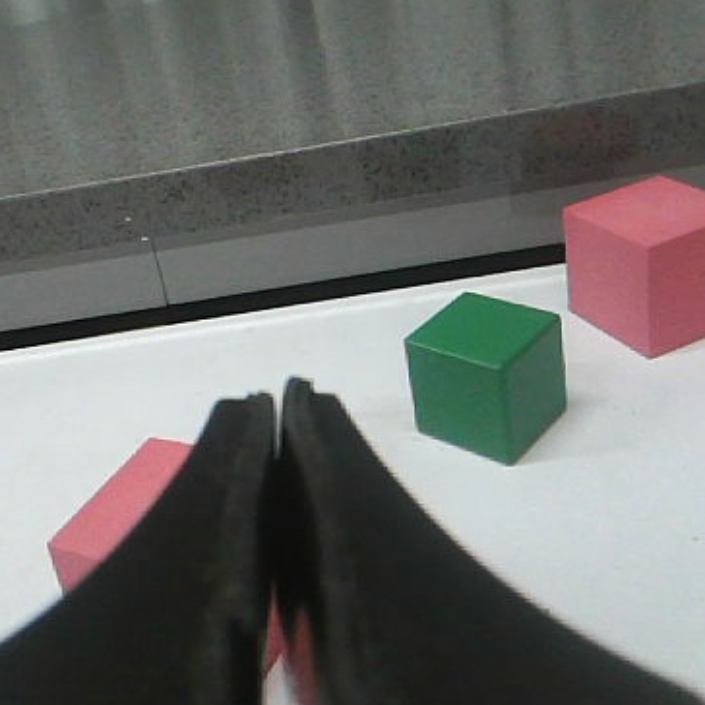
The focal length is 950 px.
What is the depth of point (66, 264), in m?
0.564
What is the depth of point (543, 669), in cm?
6.5
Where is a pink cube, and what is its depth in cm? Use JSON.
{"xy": [657, 246], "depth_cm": 43.1}
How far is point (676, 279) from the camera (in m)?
0.441
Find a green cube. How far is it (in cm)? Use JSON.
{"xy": [487, 368], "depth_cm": 38.6}
